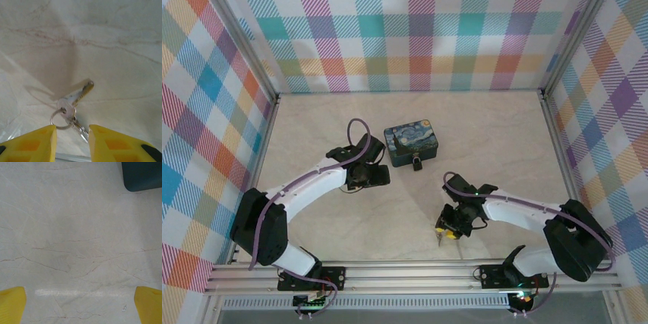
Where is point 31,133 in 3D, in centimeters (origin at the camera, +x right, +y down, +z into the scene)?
(-2.9, 3.0, 7.4)

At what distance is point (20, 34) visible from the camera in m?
0.072

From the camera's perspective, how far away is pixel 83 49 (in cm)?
6.8

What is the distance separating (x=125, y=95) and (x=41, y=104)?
2.77 inches

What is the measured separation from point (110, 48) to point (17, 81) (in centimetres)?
7.6

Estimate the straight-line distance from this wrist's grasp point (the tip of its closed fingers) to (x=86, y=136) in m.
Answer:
0.039

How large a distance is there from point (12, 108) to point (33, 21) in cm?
10.4

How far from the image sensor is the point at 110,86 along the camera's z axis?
79 mm

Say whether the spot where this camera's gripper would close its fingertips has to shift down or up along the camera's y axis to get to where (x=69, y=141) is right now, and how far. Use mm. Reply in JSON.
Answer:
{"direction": "down", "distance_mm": 32}

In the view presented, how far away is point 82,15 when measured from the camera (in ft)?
0.189

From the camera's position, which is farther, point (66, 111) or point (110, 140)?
point (66, 111)

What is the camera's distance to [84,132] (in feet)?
0.401

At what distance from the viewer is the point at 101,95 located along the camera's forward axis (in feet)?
0.281

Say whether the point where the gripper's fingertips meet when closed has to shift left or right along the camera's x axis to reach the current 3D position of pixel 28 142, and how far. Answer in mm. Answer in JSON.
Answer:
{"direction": "left", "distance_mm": 22}

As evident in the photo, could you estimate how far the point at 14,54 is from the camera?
0.083 meters

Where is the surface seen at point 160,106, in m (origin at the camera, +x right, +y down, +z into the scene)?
(0.045, 0.014, 0.078)

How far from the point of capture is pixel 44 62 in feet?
0.265

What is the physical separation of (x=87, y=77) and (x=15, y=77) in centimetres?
5.8

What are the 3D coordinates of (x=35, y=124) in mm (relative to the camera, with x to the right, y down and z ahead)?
(-51, 48, 143)

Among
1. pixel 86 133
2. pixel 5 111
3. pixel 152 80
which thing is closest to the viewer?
pixel 152 80

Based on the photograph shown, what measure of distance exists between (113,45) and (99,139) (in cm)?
4.8

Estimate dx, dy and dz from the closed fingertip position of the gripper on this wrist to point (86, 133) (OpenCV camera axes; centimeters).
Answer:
(1.1, 1.3, 3.0)

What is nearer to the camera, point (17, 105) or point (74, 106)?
point (74, 106)

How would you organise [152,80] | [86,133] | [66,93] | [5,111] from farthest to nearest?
[5,111]
[86,133]
[66,93]
[152,80]

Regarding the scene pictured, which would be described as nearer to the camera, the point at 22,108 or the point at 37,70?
the point at 37,70

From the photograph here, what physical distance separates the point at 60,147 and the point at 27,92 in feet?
0.313

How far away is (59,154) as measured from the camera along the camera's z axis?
7.11 inches
